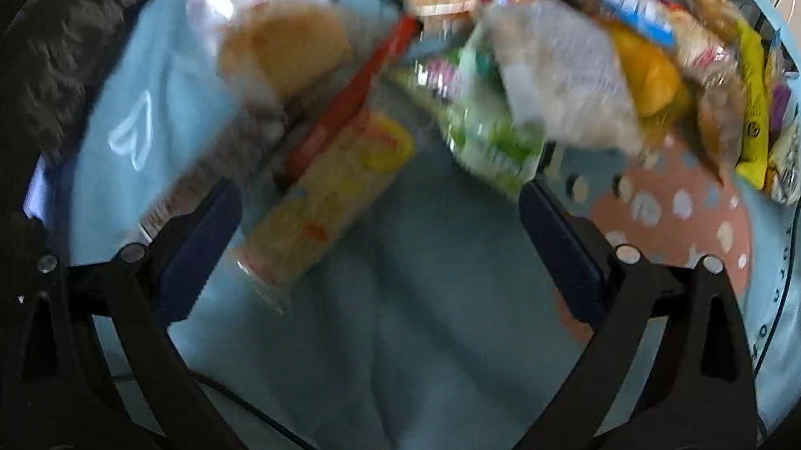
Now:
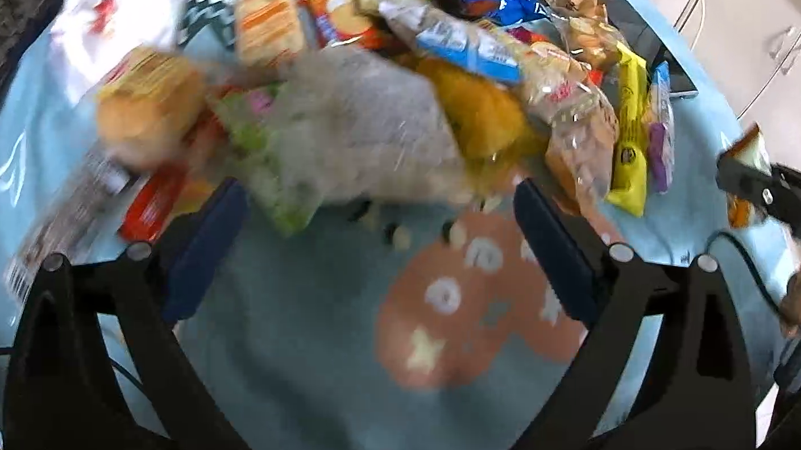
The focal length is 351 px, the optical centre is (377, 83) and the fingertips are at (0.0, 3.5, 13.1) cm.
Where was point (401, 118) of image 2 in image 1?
[603, 67]
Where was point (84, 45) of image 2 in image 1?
out of view
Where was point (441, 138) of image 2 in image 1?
[625, 91]
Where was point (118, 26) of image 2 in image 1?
out of view
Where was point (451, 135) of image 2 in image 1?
[628, 90]
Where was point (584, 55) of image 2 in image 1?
[711, 27]
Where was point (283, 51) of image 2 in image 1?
[457, 5]
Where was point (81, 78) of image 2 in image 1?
[225, 29]
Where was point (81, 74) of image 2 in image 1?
[224, 26]
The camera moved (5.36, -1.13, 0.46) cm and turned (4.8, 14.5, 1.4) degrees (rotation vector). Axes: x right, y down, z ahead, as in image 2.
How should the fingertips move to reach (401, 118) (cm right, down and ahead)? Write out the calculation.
Same point in image 1: (603, 67)
Lens distortion: too large to triangulate
Depth ~ 15.0 cm
Right of the camera = (x - centre x) * depth / focal length = (401 - 377) * 15.0 / 351 = 1.0 cm
Down from the camera = (y - centre y) * depth / focal length = (118 - 83) * 15.0 / 351 = 1.5 cm
Offset = (right, down, depth) - fingertips = (1.0, 1.5, 15.0) - (0.0, 3.5, 13.1) = (1.0, -2.0, 1.9) cm
Between the fingers? no
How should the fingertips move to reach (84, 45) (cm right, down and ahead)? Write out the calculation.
Same point in image 1: out of view, so can't triangulate
Depth ~ 17.3 cm
Right of the camera ~ -19.7 cm
Down from the camera ~ -2.6 cm
Offset = (right, down, depth) - fingertips = (-19.7, -2.6, 17.3) - (0.0, 3.5, 13.1) = (-19.7, -6.1, 4.2) cm
Between the fingers? no
